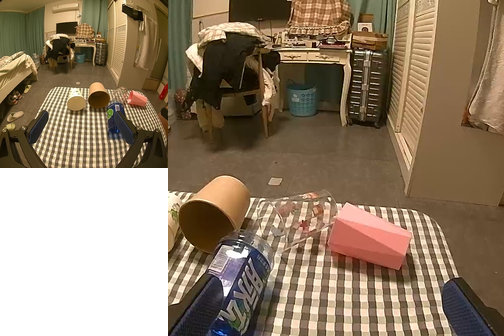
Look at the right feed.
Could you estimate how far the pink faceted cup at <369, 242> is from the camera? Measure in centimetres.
31.3 cm
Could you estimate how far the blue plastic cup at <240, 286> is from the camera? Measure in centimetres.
23.1 cm
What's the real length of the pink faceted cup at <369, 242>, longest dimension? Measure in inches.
3.9 in
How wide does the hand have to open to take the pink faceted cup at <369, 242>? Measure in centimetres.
6.0 cm
